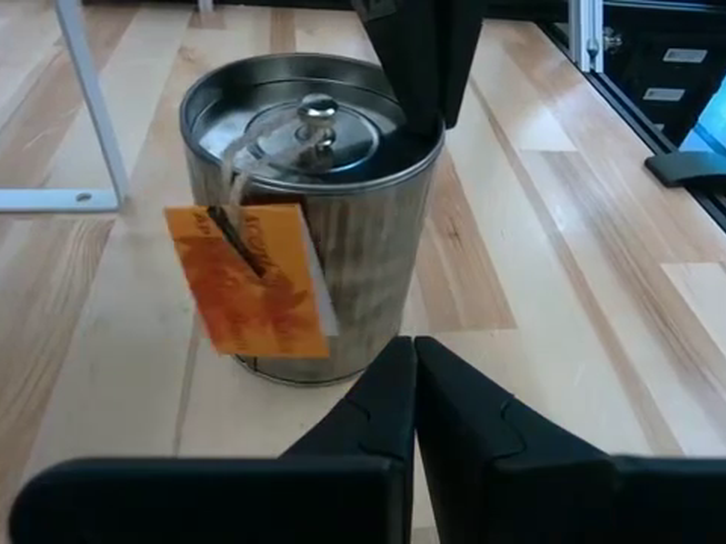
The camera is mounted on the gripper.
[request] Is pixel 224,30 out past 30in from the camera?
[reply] No.
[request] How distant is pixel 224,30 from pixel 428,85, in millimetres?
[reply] 349mm.
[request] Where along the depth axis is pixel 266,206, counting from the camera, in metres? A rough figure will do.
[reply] 0.12m.
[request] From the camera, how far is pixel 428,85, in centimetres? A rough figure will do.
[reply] 15cm.
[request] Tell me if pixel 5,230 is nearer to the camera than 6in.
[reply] No.
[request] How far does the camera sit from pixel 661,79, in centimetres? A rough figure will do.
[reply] 55cm.
